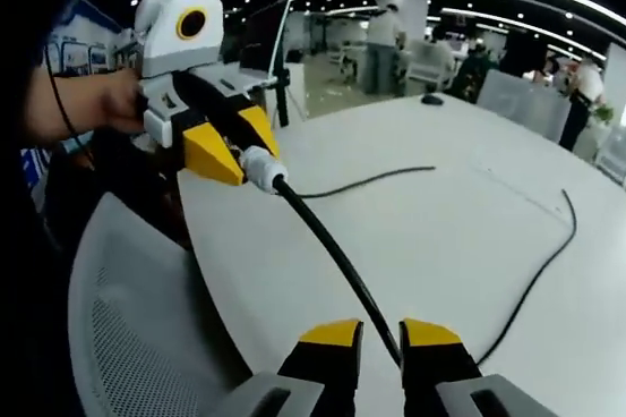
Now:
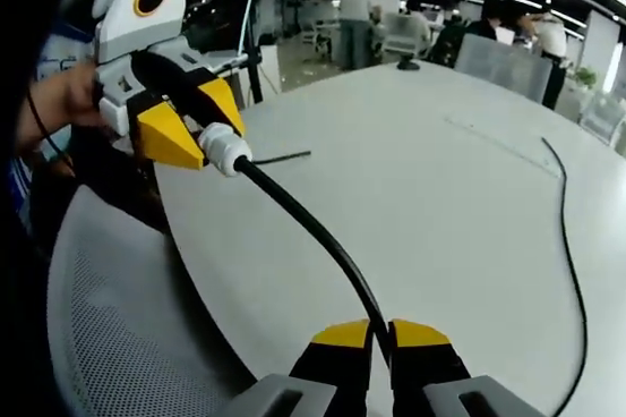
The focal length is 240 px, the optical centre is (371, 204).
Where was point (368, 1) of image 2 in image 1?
[395, 27]
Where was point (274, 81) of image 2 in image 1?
[300, 100]
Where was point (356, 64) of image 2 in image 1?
[379, 88]
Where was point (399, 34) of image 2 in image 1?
[423, 62]
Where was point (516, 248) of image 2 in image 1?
[519, 291]
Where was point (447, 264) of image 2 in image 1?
[453, 303]
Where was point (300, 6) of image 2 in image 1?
[328, 24]
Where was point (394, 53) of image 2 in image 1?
[418, 81]
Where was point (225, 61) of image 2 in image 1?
[255, 82]
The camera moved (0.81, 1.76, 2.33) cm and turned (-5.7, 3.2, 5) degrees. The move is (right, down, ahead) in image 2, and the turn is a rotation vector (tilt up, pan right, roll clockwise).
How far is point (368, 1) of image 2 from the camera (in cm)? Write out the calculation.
Same point in image 1: (395, 27)
Lens distortion: too large to triangulate
Depth by eye ≈ 238.2 cm
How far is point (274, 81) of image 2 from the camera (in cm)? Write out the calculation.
Same point in image 1: (300, 100)
Lens distortion: too large to triangulate
Depth by eye ≈ 170.4 cm
